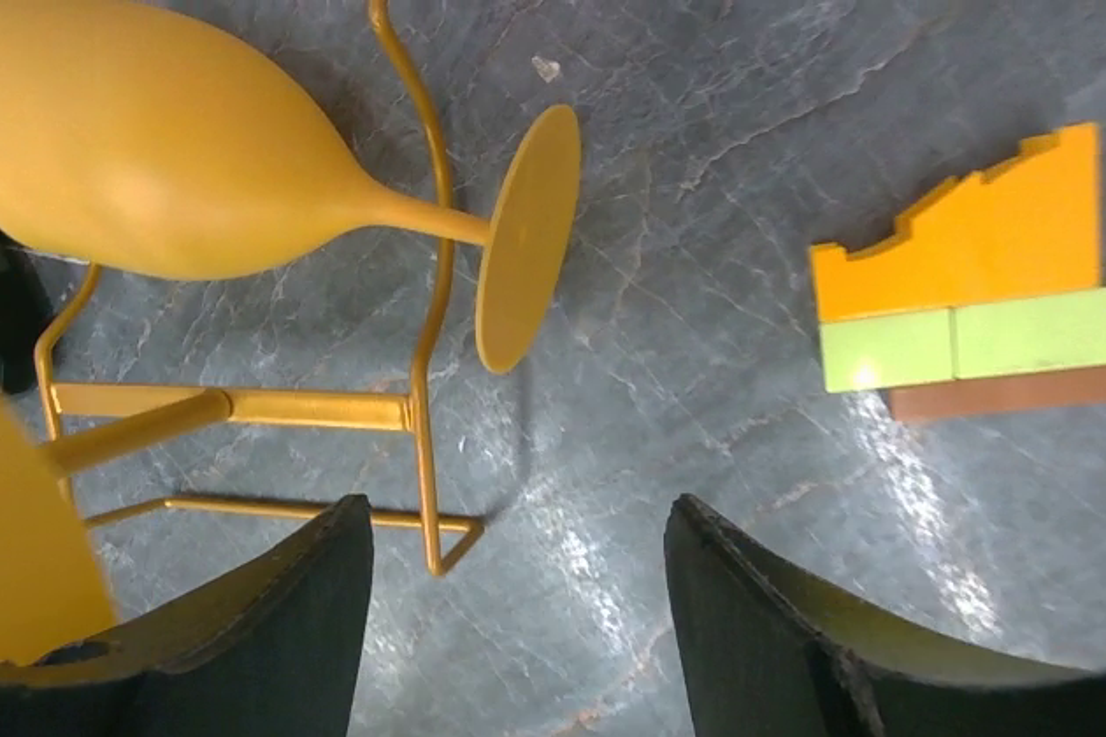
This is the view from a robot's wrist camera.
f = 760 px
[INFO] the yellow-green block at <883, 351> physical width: 1.9 centimetres
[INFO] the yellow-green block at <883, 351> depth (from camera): 19.9 centimetres
